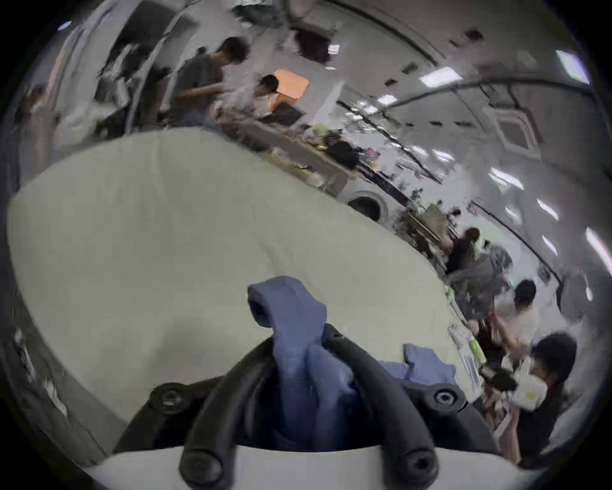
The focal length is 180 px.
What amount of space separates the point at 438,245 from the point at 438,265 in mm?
306

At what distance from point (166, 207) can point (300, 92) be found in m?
6.34

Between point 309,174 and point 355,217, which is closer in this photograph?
point 355,217

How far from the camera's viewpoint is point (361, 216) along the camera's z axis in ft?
3.66

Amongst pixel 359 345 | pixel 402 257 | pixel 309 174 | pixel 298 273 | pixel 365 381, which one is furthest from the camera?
pixel 309 174

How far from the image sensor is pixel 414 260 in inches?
41.14

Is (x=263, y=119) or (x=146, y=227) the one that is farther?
(x=263, y=119)

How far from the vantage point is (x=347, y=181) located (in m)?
1.34

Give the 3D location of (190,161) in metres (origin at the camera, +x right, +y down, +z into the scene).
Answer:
(-0.383, -0.280, 0.482)

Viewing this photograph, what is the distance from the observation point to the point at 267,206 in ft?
1.75

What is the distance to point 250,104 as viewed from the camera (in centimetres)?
133.1

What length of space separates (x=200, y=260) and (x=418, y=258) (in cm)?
131.8

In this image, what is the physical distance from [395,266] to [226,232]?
0.70 m

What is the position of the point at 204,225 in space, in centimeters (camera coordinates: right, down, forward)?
(-20.7, -4.1, 33.0)

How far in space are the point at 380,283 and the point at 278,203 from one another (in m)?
0.43

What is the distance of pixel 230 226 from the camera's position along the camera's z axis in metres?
0.38

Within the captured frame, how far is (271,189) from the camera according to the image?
65.3cm

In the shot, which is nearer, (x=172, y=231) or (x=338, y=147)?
(x=172, y=231)

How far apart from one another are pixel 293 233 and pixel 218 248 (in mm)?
227

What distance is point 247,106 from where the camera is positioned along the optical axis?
1.34 m

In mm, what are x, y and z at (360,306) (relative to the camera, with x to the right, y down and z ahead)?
(131, 148, 414)

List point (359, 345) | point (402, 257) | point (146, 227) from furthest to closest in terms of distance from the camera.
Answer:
point (402, 257)
point (359, 345)
point (146, 227)

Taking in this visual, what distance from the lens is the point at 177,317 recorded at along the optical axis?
0.19 metres
